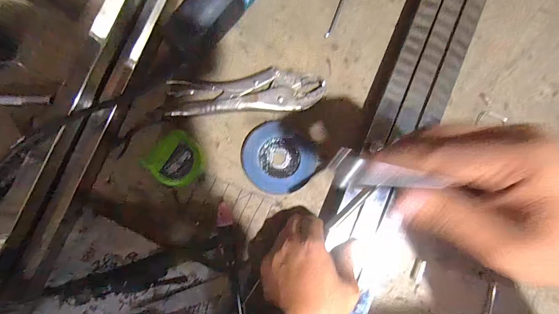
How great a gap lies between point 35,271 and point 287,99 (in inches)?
15.64

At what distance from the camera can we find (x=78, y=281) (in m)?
0.35

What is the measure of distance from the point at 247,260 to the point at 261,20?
0.33 metres

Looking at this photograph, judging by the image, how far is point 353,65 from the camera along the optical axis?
37.5 centimetres

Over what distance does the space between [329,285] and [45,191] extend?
1.158ft

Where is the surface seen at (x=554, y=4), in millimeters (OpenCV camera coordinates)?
(379, -211, 369)

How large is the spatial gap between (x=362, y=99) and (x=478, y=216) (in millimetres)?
243

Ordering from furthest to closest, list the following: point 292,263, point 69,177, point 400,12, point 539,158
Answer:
point 400,12 > point 69,177 > point 292,263 > point 539,158

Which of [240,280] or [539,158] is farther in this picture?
[240,280]

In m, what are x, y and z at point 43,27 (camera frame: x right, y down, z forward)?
(-0.323, -0.178, 0.366)

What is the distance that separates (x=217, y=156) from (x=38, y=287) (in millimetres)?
289

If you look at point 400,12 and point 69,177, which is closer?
point 69,177

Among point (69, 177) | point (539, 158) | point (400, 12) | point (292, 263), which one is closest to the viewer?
point (539, 158)

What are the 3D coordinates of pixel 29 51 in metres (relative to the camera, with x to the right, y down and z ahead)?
(-0.336, -0.142, 0.360)

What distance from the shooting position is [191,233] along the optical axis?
35.7cm

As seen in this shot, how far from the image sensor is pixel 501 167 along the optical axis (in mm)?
149

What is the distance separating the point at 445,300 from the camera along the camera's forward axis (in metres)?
0.35

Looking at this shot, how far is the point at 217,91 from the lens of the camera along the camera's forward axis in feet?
1.19

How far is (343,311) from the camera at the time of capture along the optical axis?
261mm

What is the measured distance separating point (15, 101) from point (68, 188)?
14.0cm

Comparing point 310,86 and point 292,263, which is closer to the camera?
point 292,263

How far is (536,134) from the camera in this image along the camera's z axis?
0.484ft

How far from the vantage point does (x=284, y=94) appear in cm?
35.9
